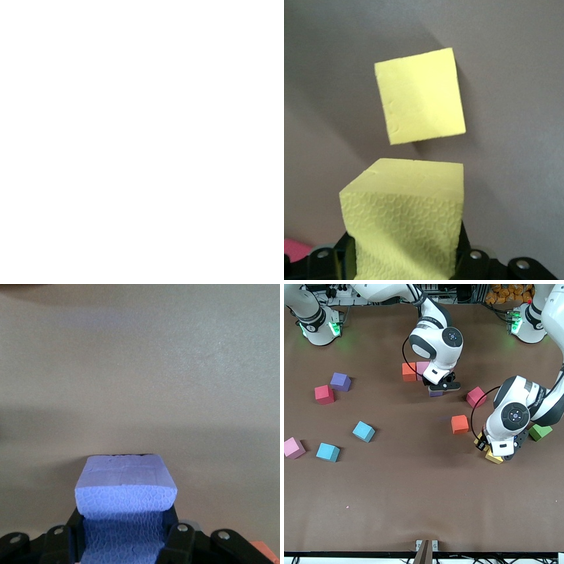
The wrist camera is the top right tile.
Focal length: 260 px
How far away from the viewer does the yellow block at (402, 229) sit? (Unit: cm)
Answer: 11.9 centimetres
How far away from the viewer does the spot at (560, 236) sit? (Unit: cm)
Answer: 26.2 centimetres
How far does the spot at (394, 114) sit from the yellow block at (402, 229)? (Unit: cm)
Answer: 9.8 centimetres
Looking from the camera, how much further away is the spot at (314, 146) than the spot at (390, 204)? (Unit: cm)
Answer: 15.6 centimetres
